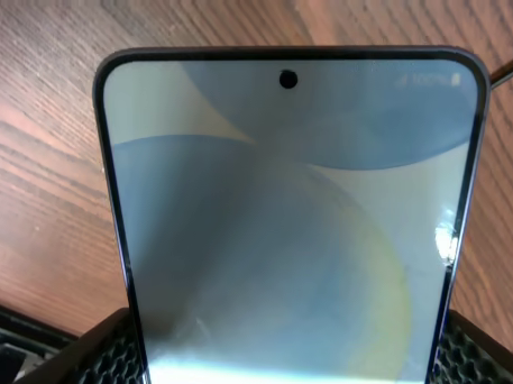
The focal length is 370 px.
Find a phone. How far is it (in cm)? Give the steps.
Location: (287, 213)
Edges: (116, 225), (465, 225)
Size in the image = 465 - 116 = 349 px
Actual size: about 7.5 cm
Depth = focal length * actual size / size in the image = 370 * 7.5 / 349 = 8.0 cm
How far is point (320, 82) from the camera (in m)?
0.069
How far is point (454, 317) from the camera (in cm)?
8.7
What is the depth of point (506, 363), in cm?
6.7
